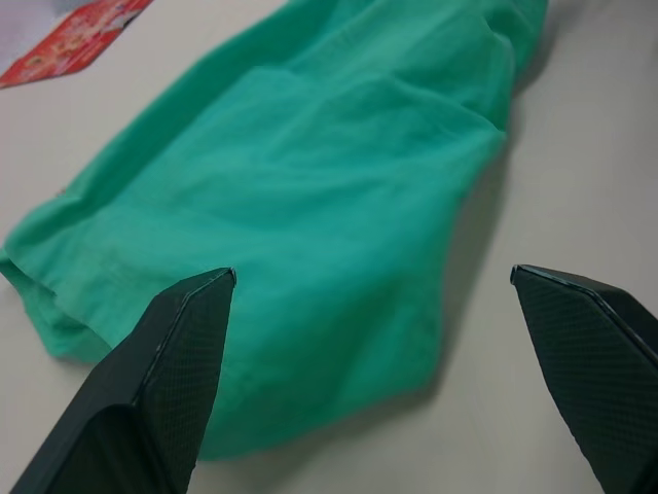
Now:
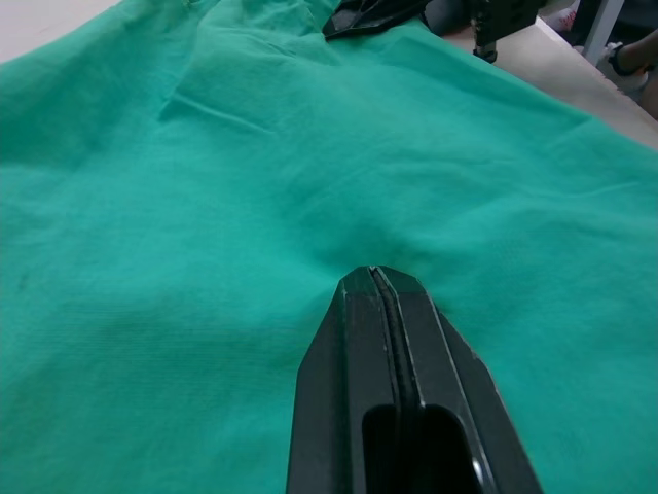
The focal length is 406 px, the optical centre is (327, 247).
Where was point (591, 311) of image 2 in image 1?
out of view
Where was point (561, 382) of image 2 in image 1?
out of view
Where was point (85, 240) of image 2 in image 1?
[401, 143]
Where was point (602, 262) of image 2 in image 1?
out of view
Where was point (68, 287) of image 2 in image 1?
[409, 165]
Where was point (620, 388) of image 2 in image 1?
out of view
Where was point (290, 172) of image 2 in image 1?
[498, 81]
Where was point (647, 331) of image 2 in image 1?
out of view
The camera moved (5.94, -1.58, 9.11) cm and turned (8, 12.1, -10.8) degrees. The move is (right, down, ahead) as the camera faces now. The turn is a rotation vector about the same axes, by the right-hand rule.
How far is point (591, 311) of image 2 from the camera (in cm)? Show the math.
Same point in image 1: out of view, so can't triangulate
Depth by eye ≈ 8.6 cm
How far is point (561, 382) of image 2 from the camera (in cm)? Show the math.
Same point in image 1: out of view, so can't triangulate
Depth by eye ≈ 8.0 cm
